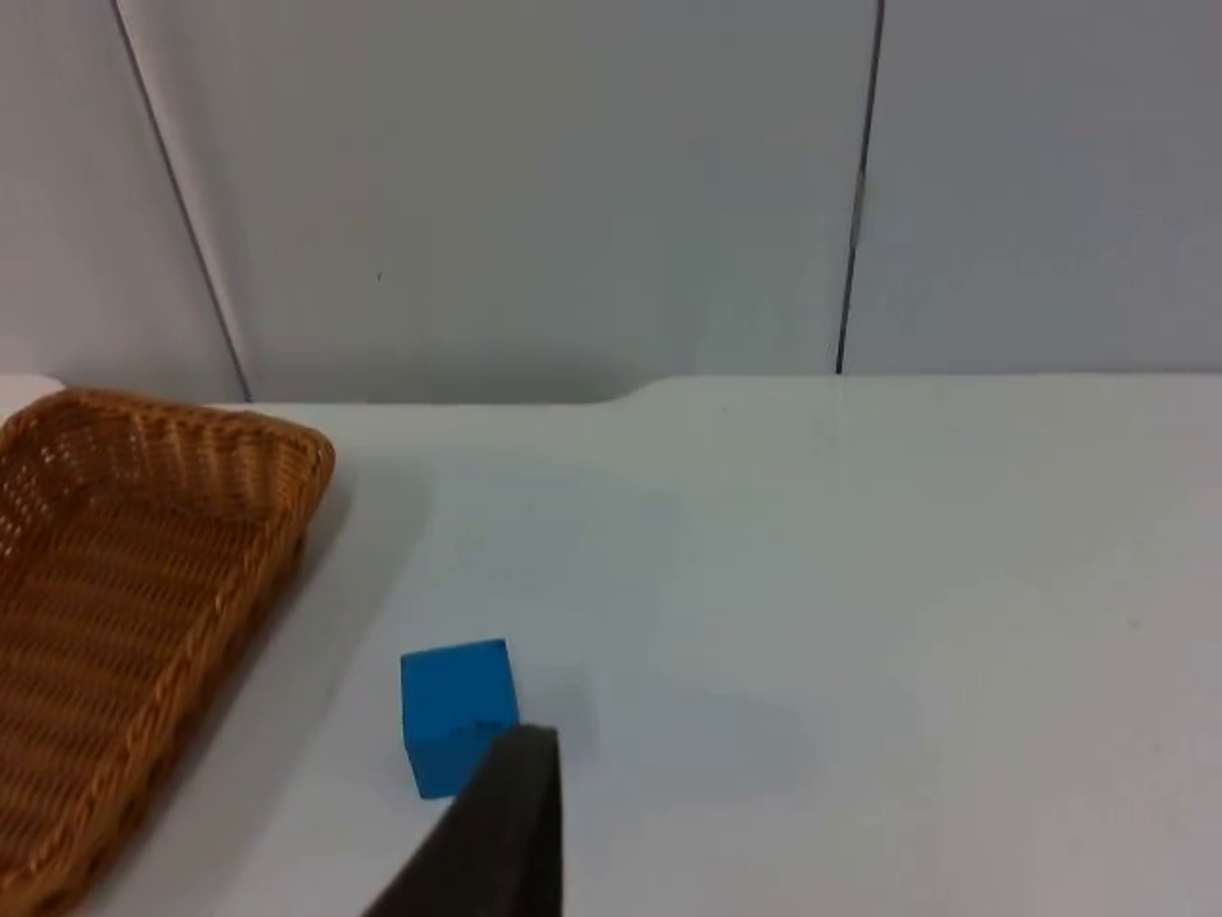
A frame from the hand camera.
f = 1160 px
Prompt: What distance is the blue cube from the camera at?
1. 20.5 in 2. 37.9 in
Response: 1. 20.5 in

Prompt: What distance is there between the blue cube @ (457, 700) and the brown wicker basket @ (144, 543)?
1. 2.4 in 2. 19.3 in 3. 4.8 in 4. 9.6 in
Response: 4. 9.6 in

